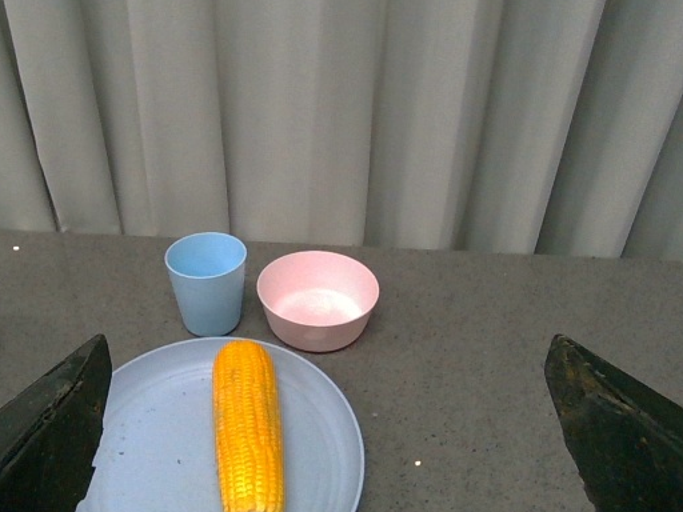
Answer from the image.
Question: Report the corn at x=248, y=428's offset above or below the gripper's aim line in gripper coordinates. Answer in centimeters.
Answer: down 24.1 centimeters

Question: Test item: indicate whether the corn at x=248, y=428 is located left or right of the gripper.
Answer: left

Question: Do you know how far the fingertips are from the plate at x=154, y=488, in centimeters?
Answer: 34.6 centimeters

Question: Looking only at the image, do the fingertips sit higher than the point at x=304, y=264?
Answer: no

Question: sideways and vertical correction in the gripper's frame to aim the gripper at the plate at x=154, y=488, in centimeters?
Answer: left 9.7 centimeters; down 28.9 centimeters

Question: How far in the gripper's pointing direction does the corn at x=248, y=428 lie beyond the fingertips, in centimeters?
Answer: 17.9 centimeters

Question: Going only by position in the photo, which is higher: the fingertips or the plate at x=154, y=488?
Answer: the fingertips

